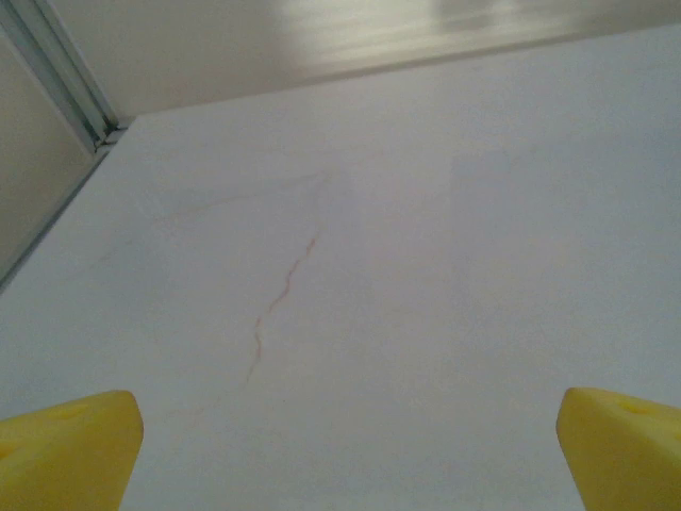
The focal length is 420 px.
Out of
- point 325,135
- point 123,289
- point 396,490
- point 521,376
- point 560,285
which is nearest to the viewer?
point 396,490

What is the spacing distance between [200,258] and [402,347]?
139mm

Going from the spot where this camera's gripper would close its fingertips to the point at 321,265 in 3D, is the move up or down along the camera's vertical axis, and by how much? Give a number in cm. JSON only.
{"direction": "up", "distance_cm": 2.9}

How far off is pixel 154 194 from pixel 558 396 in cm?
29.5

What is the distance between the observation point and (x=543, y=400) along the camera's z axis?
0.159 m

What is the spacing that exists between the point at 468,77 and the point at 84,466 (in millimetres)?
378

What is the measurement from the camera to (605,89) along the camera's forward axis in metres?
0.306

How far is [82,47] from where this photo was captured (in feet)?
1.398

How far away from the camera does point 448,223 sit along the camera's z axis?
0.238 metres

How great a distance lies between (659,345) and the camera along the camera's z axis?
0.545 ft

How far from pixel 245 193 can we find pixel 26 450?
0.244 meters

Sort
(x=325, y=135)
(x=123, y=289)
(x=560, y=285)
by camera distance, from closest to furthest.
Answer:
(x=560, y=285) → (x=123, y=289) → (x=325, y=135)

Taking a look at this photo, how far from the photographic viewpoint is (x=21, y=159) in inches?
15.31

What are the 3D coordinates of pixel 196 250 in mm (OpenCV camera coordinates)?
(-91, -3, 262)

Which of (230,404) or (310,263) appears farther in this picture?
(310,263)

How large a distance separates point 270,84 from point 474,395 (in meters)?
0.387

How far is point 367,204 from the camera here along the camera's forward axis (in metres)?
0.263

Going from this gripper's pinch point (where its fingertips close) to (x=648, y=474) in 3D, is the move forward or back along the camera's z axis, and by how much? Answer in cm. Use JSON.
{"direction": "back", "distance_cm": 2.6}

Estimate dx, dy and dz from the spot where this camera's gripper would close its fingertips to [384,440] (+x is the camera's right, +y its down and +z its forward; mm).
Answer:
(15, 36, 67)

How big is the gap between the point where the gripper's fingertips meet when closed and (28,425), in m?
0.061

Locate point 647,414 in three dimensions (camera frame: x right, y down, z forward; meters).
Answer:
(0.056, 0.029, 0.076)

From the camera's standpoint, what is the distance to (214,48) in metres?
0.419

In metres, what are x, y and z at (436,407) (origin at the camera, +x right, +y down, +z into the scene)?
(0.038, 0.060, 0.165)

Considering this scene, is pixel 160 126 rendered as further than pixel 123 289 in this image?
Yes

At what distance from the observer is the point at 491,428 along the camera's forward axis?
156mm

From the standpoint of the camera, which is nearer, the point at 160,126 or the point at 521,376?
the point at 521,376

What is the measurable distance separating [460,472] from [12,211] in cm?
42.5
